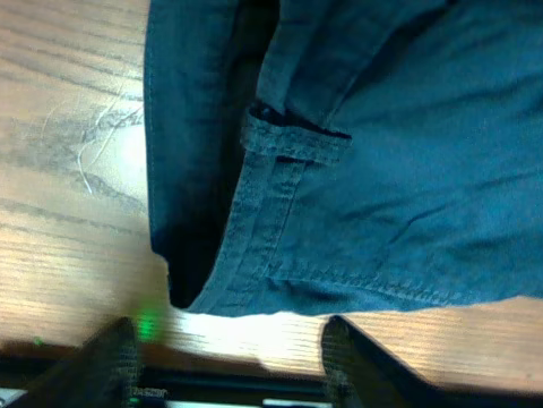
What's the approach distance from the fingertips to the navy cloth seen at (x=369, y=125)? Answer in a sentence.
The remaining forward travel before the fingers are even with the navy cloth seen at (x=369, y=125) is 12.0 centimetres.
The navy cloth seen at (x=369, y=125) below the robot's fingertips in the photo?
No.
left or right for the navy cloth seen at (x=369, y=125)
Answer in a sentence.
Measured against the claw, the navy cloth seen at (x=369, y=125) lies right.
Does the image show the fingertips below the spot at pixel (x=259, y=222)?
Yes.
